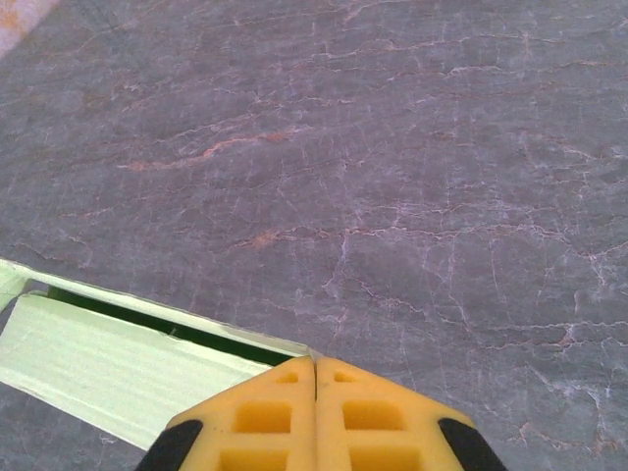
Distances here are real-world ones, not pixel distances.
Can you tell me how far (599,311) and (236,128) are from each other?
0.982ft

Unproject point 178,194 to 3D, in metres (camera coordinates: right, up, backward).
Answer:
(-0.119, 0.032, -0.325)

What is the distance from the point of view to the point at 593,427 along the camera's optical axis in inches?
7.08

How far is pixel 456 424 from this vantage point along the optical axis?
6.2 centimetres

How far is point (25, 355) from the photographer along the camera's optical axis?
6.01 inches

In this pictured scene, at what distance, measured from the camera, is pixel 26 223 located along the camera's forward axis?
36.0 cm

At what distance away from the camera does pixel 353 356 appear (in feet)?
0.734

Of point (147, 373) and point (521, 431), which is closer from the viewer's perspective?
point (147, 373)

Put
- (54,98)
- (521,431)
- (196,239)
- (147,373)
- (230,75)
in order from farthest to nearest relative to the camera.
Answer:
(54,98)
(230,75)
(196,239)
(521,431)
(147,373)

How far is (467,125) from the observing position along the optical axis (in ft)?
0.930

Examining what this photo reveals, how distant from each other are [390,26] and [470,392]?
32.3 cm

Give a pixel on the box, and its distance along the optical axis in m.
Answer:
(108, 368), 0.138 m

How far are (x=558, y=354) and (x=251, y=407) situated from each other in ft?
0.622

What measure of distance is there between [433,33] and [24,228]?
1.371 feet

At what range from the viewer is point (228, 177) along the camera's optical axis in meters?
0.320

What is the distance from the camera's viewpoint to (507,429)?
18.8cm

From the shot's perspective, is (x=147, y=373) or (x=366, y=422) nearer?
(x=366, y=422)

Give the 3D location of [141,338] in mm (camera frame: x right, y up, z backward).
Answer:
(-63, -38, -137)
